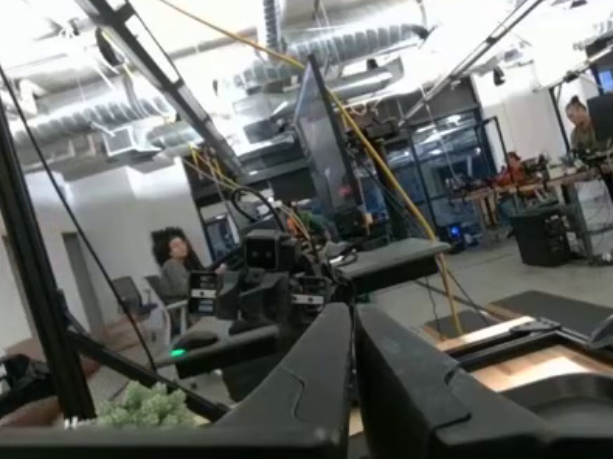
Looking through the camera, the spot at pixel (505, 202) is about 5365mm away.
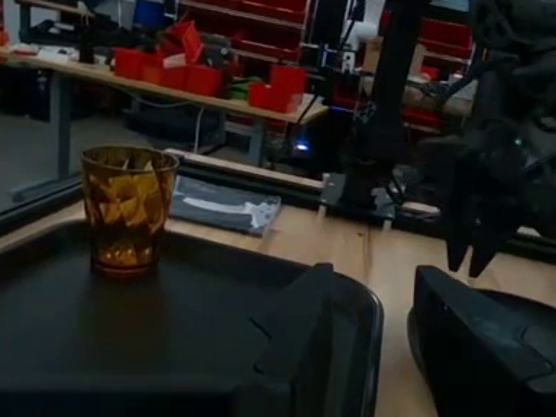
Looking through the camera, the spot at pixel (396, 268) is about 621mm away.
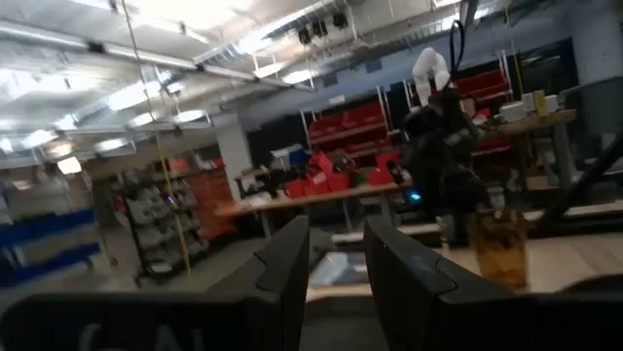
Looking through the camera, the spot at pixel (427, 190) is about 684mm away.
